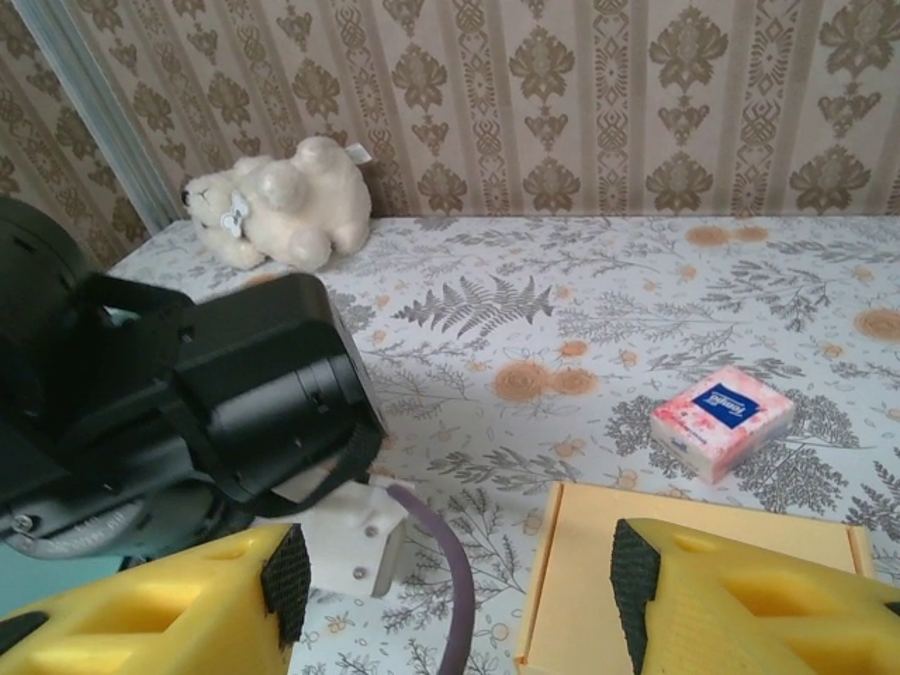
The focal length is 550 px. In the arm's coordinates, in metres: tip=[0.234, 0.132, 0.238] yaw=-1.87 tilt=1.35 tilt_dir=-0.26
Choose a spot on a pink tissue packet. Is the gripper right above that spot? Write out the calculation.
Pink tissue packet: at (722, 419)
Going straight down, the gripper lands: below the image
Offset right in the image ~ 0.133 m
Offset up in the image ~ 0.186 m
Image right, in the arm's axes = (cos(yaw), sin(yaw)) = (cos(-1.87), sin(-1.87)) = (-0.295, -0.956)
Image up, in the arm's axes = (-sin(yaw), cos(yaw)) = (0.956, -0.295)
Move = offset right * image right + offset up * image up = 0.133 * (-0.295, -0.956) + 0.186 * (0.956, -0.295) = (0.139, -0.182) m
New position = tip + move = (0.234, 0.132) + (0.139, -0.182) = (0.373, -0.050) m
Length of the move = sqrt(0.139**2 + (-0.182)**2) = 0.229 m
Lined up (within 0.02 m)? 0.229 >= 0.02, so no
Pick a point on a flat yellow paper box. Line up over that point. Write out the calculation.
Flat yellow paper box: at (581, 577)
Going straight down, the gripper lands: below the image
Offset right in the image ~ 0.027 m
Offset up in the image ~ 0.089 m
Image right, in the arm's axes = (cos(yaw), sin(yaw)) = (cos(-1.87), sin(-1.87)) = (-0.295, -0.956)
Image up, in the arm's axes = (-sin(yaw), cos(yaw)) = (0.956, -0.295)
Move = offset right * image right + offset up * image up = 0.027 * (-0.295, -0.956) + 0.089 * (0.956, -0.295) = (0.077, -0.052) m
New position = tip + move = (0.234, 0.132) + (0.077, -0.052) = (0.311, 0.080) m
Length of the move = sqrt(0.077**2 + (-0.052)**2) = 0.093 m
Lined up before moving (within 0.02 m)? 0.093 >= 0.02, so no
